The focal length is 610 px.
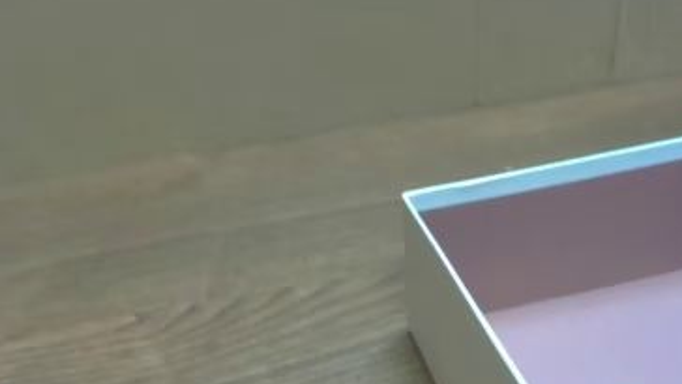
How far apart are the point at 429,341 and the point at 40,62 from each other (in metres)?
0.44

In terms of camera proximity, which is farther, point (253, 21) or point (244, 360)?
point (253, 21)

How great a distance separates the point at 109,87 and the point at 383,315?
356mm

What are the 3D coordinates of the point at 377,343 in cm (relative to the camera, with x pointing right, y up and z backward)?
(2.1, -8.7, -34.8)

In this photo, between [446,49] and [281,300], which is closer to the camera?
[281,300]

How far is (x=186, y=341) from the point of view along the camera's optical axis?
0.36m

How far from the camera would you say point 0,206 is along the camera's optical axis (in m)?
0.55

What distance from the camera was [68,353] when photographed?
0.36m

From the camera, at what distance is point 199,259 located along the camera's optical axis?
1.444 feet

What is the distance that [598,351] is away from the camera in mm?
323

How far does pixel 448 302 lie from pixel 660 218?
158 millimetres

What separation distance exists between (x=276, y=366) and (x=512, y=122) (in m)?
0.36

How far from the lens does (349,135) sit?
1.985ft

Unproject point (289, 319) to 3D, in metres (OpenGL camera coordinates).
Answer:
(-0.032, -0.079, -0.373)

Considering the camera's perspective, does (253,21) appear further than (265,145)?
No

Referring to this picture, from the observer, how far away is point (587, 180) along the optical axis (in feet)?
1.06

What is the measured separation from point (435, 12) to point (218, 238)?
298 mm

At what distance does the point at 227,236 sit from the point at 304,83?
19.6 centimetres

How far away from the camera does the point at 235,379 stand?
33.3 centimetres

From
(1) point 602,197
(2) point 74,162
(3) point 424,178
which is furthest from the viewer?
(2) point 74,162

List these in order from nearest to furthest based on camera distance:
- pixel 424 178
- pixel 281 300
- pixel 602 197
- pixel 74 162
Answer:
pixel 602 197
pixel 281 300
pixel 424 178
pixel 74 162

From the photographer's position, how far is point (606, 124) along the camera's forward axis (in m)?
0.57

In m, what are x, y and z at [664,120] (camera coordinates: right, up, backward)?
(0.291, 0.064, -0.559)
